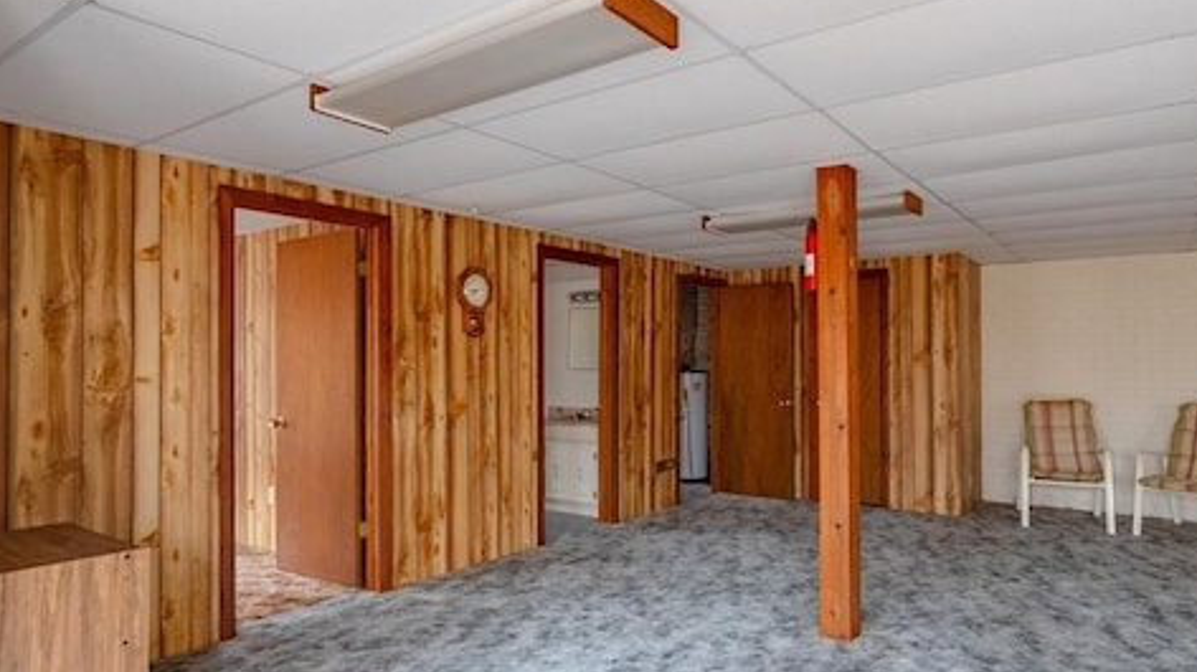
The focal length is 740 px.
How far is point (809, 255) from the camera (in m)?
3.760
